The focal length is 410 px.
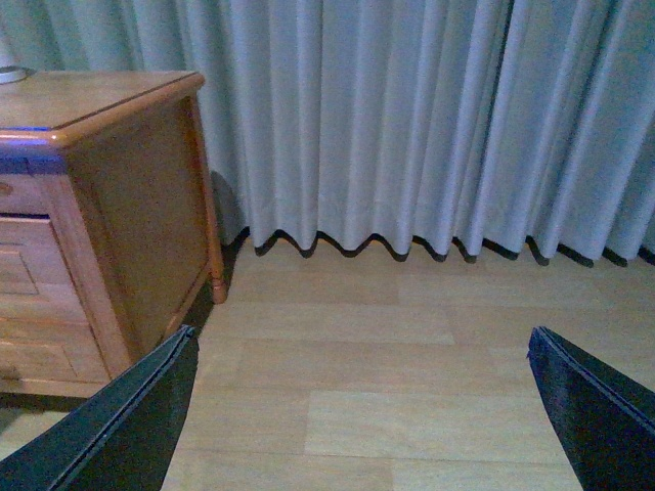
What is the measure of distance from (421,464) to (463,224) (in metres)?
0.654

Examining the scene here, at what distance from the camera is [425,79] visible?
869 millimetres

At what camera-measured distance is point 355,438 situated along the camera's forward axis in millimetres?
677

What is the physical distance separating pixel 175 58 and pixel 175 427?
3.159ft

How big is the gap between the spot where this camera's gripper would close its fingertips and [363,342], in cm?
79.7

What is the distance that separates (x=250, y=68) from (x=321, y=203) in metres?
0.375

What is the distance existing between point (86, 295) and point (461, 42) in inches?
33.27

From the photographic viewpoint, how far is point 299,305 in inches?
38.70

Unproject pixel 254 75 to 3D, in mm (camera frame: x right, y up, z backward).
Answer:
(-161, 384, -888)

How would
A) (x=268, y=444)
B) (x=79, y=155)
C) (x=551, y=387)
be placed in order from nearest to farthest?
1. (x=551, y=387)
2. (x=79, y=155)
3. (x=268, y=444)

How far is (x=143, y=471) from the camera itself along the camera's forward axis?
3.04 inches

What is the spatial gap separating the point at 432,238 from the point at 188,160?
665 mm

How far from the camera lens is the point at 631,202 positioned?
3.321 ft

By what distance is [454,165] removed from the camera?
3.128 feet

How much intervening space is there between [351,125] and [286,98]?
162 mm

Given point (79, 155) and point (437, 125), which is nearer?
point (79, 155)

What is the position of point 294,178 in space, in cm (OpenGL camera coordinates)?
(-8.5, 18.3, -103.5)

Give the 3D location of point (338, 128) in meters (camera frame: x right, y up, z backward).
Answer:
(0.025, 0.290, -0.966)

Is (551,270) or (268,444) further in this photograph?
(551,270)

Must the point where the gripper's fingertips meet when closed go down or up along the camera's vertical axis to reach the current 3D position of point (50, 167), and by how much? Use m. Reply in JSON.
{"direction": "up", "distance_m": 0.110}

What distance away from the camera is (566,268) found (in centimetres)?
111.3

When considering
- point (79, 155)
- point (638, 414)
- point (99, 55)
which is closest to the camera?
point (638, 414)

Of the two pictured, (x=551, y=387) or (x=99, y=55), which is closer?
(x=551, y=387)

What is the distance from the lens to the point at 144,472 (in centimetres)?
7.8

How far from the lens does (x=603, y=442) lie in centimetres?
7.8

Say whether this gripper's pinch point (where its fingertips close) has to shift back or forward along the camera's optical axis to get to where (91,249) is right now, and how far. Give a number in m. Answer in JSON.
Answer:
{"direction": "forward", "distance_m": 0.380}

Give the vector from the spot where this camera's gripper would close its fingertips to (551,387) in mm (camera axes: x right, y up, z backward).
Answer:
(42, -8, 10)
